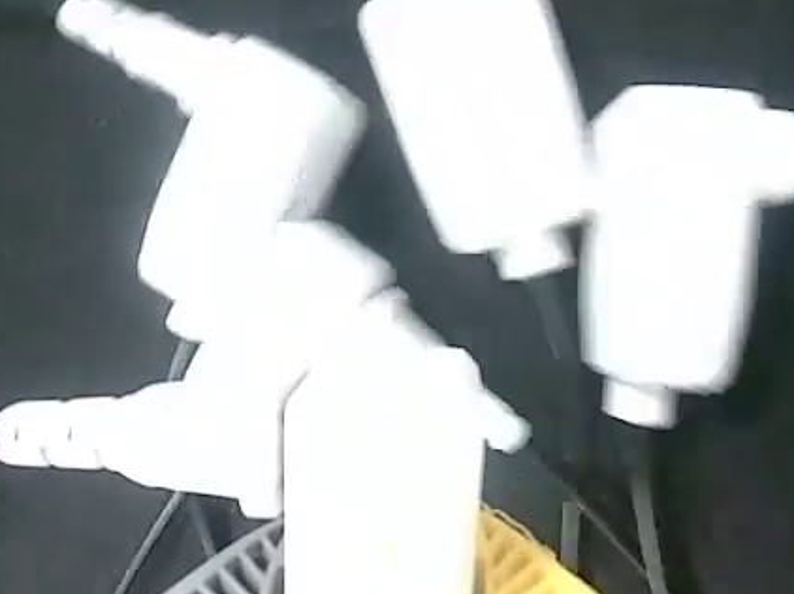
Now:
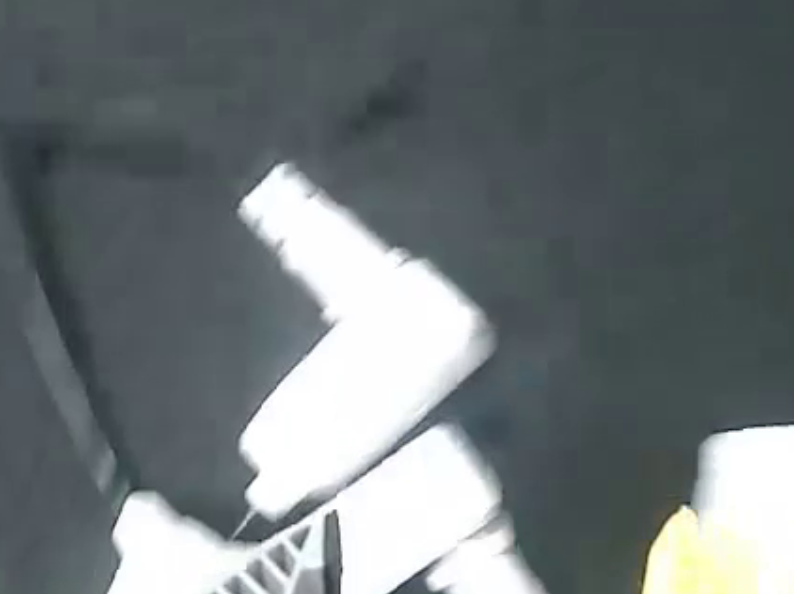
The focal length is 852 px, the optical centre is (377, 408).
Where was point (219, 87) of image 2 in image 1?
out of view
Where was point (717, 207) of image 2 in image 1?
out of view
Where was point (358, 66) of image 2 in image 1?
out of view
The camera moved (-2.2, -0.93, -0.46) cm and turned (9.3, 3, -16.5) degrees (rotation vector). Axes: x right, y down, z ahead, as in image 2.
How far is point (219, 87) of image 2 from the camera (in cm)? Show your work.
Match in image 1: out of view, so can't triangulate
Depth by eye ≈ 21.2 cm
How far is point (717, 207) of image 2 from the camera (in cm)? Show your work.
Match in image 1: out of view, so can't triangulate
Depth by eye ≈ 18.7 cm
